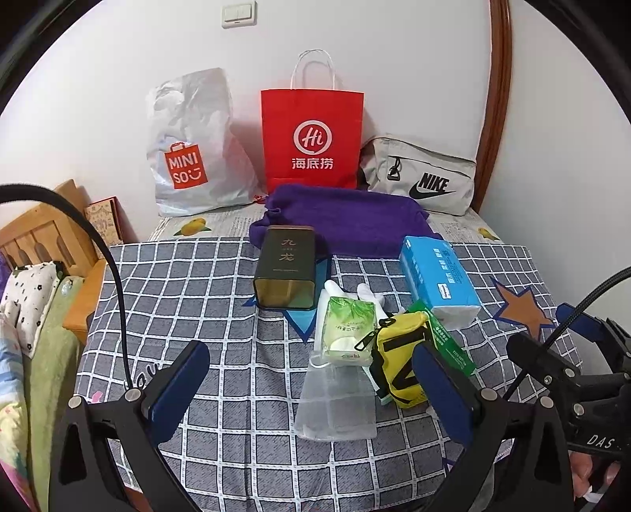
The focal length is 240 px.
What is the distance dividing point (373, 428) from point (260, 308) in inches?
8.60

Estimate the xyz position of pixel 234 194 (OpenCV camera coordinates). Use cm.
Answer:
(-17.3, -17.7, 50.5)

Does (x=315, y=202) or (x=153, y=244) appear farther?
(x=315, y=202)

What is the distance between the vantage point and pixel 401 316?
0.25m

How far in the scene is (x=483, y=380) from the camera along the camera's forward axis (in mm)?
244

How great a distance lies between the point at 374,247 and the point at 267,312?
0.21m

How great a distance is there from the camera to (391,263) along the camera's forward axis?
0.42 metres

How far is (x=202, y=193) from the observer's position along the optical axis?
0.46m

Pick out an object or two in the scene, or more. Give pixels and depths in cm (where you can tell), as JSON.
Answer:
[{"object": "grey checked cloth", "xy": [188, 283], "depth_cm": 36.0}, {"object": "white MINISO bag", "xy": [188, 150], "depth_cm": 38.6}, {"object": "red paper bag", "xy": [312, 138], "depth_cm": 48.5}, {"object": "grey Nike pouch", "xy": [422, 178], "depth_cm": 52.9}, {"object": "light switch", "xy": [238, 14]}]

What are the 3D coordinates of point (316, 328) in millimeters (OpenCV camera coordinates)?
(6, 71, 311)

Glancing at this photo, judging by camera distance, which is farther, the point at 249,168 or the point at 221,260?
the point at 249,168

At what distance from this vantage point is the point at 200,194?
1.531 ft

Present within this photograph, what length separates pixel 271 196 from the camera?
1.660 ft

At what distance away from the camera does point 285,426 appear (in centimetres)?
21.6

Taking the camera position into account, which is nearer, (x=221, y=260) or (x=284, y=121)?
(x=221, y=260)

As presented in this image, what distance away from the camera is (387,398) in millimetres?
232

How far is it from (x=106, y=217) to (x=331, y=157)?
2.487 feet

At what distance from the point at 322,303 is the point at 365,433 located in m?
0.17
